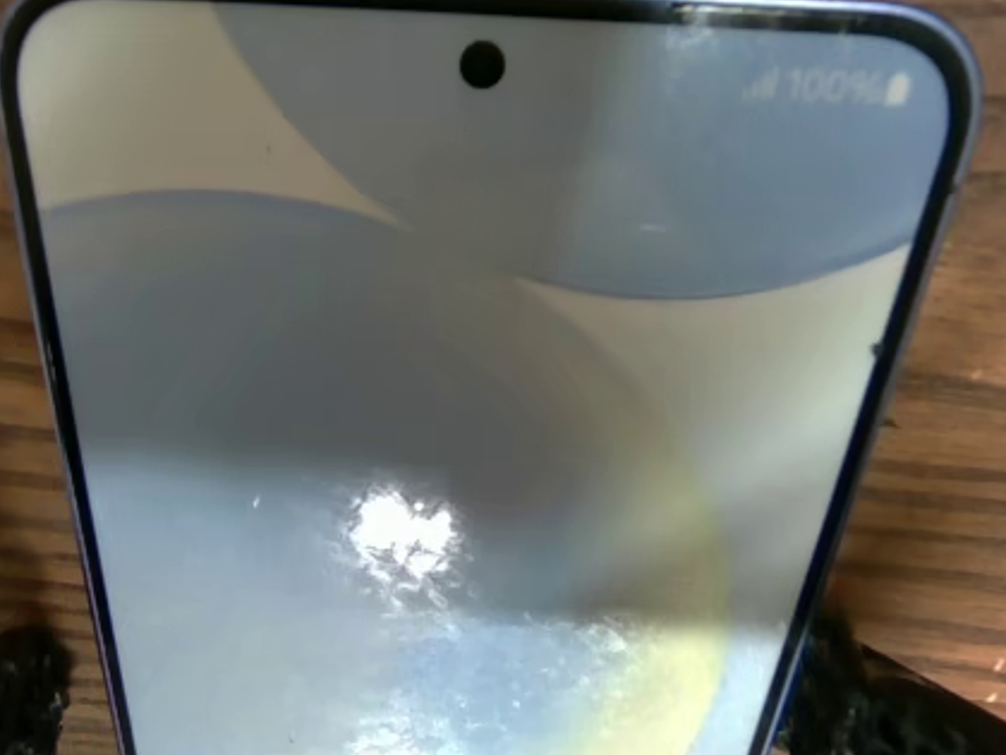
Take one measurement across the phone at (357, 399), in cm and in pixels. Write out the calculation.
Real span ≈ 8.3 cm
Endpoints: (53, 399), (885, 399)
Span in the image = 885 - 53 = 832 px
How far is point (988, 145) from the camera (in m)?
0.067
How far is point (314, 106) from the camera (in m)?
0.065
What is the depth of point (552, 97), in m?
0.064
